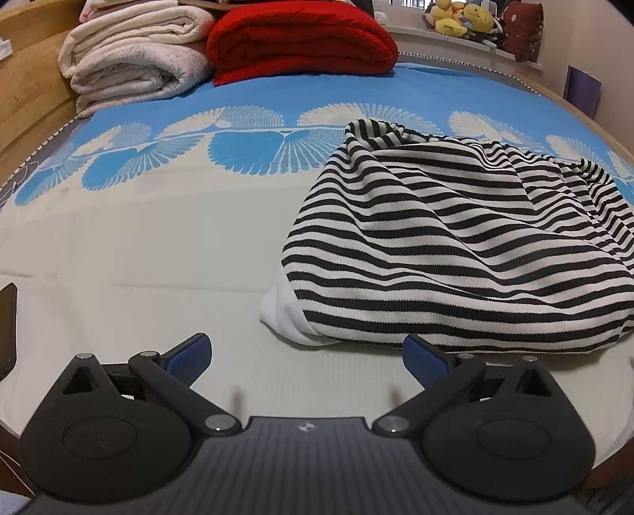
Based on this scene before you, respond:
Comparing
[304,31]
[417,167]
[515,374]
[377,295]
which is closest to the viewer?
[515,374]

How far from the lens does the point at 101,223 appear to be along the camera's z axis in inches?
14.27

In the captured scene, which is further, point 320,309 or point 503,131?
point 503,131

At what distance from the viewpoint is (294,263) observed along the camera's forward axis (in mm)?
251

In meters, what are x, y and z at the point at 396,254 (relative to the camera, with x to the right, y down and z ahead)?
(0.075, -0.009, 0.248)

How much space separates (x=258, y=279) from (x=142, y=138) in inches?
21.07

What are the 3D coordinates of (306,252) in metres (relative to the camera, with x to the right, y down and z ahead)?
(-0.001, -0.011, 0.255)

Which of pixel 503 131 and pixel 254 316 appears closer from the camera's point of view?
pixel 254 316

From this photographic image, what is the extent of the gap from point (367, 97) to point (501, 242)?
571mm

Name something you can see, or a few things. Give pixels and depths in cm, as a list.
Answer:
- red folded blanket (300,40): 69.9 cm
- black-and-white striped garment (455,246): 23.2 cm
- bed sheet (138,253): 31.5 cm

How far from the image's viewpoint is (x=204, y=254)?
1.013 feet

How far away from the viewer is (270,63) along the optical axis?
30.19 inches

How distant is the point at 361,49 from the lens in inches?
28.44

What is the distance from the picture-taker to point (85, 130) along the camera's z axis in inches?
26.94

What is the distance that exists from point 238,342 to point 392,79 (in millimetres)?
900

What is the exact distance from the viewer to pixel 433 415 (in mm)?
63

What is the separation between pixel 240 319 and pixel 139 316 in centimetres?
10.6

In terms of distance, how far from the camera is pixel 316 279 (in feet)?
0.779
